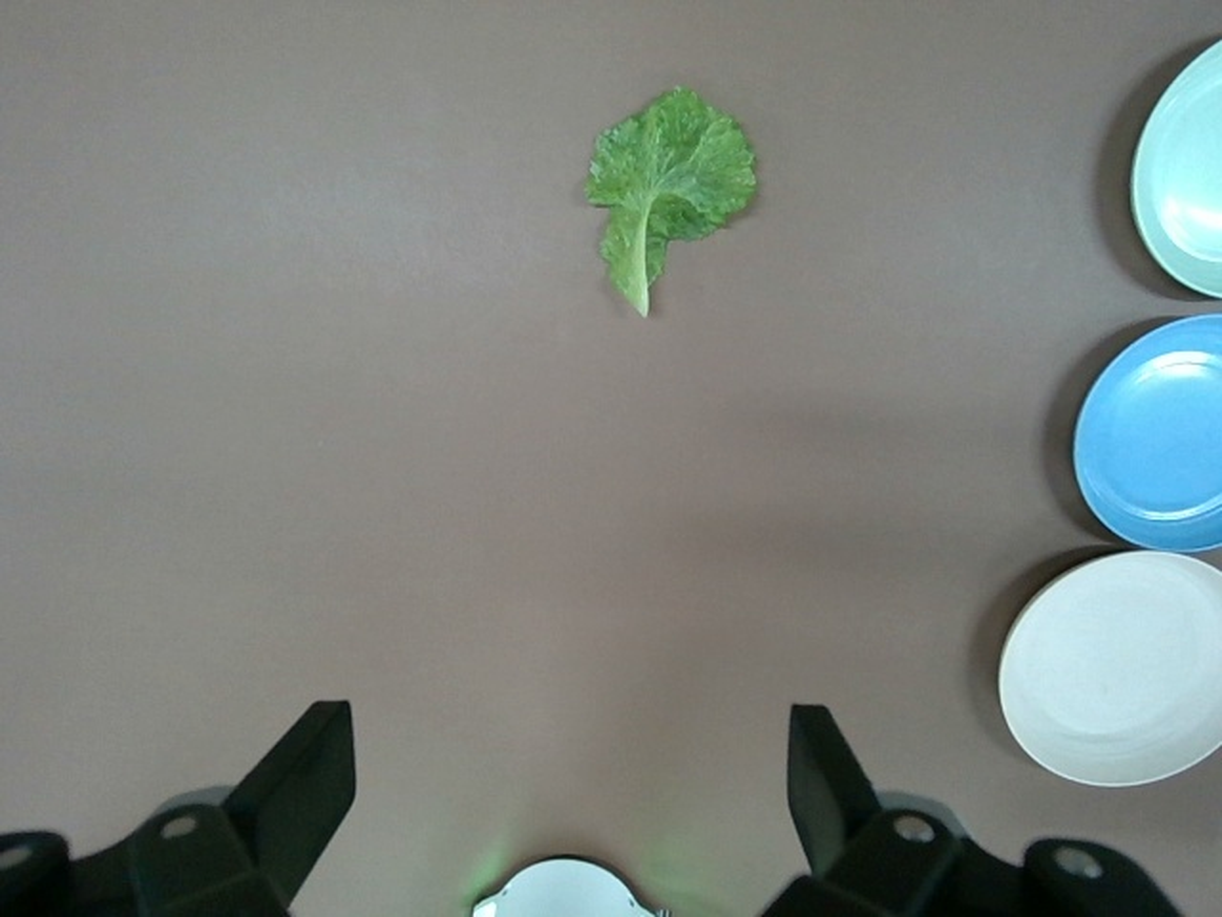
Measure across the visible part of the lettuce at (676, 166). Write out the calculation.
Physical size ≈ 14.0 cm
Edges: (602, 248), (725, 113)
Apparent size = √((725 - 602)² + (248 - 113)²) = 183 px
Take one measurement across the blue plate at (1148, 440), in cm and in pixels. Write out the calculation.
Physical size ≈ 18.1 cm
Edges: (1147, 335), (1147, 547)
Apparent size = 547 - 335 = 212 px
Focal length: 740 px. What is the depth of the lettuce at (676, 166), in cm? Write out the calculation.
Depth = focal length × physical size / apparent size = 740 × 14.0 / 183 = 56.6 cm
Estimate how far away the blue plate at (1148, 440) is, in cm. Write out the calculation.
Depth = focal length × physical size / apparent size = 740 × 18.1 / 212 = 63.2 cm
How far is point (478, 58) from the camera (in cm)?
57.6
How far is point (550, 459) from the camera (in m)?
0.65
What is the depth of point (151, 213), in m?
0.61
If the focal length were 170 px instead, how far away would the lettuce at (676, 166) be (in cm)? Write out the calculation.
Depth = focal length × physical size / apparent size = 170 × 14.0 / 183 = 13.0 cm
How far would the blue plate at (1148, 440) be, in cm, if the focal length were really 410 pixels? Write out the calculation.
Depth = focal length × physical size / apparent size = 410 × 18.1 / 212 = 35.0 cm
